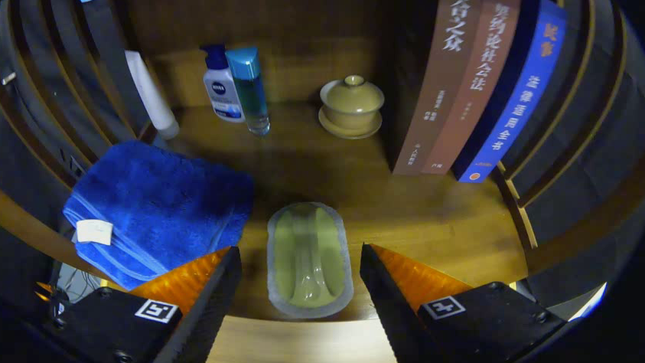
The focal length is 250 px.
A card covers exactly one half of the image, left or right. Which half must it be if the part of the blue towel @ 171,200 is showing?
(A) right
(B) left
Answer: (A)
Suppose I mirror this picture across its horizontal axis. Would the blue towel @ 171,200 then appear on the left or right?
(A) left
(B) right
Answer: (A)
